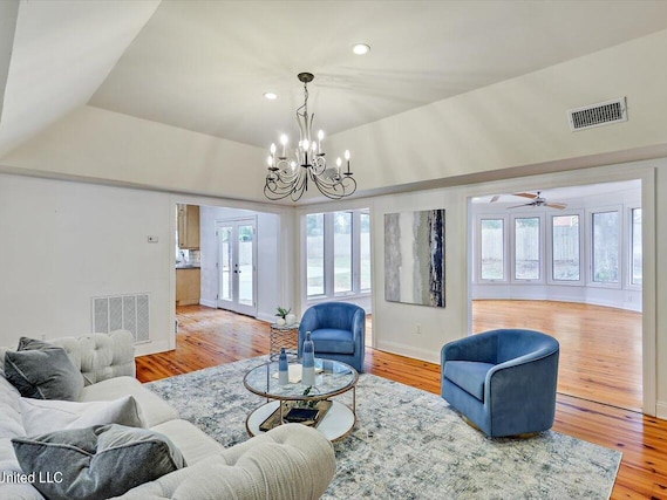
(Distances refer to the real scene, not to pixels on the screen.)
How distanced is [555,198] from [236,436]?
9.53 meters

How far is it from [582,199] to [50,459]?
10963 millimetres

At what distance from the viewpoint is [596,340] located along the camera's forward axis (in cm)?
563

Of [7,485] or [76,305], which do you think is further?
[76,305]

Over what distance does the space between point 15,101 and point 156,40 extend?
3.20 ft

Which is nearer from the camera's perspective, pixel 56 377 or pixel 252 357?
pixel 56 377

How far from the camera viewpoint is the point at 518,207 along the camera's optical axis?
983cm

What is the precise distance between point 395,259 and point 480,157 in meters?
1.90

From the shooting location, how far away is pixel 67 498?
1085 mm

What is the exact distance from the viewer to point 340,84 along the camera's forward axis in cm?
336

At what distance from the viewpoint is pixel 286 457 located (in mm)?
1235

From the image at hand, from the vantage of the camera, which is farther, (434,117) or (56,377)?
(434,117)

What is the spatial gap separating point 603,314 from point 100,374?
8.86m

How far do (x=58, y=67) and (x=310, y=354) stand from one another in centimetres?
249

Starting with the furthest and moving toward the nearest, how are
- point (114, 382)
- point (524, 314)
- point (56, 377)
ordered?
point (524, 314) → point (114, 382) → point (56, 377)

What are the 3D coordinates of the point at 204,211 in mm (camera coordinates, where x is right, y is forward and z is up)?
(-3291, 9325, 991)

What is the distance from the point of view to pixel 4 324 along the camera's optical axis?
13.0ft

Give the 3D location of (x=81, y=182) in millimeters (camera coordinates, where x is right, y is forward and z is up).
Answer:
(-3037, 4413, 821)

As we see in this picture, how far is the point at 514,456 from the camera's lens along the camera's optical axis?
99.6 inches

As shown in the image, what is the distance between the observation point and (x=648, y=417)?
3.15m

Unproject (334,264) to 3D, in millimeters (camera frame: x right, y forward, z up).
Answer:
(28, 7649, -294)

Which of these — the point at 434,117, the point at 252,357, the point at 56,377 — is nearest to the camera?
the point at 56,377

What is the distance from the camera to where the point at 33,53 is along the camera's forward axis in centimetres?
172
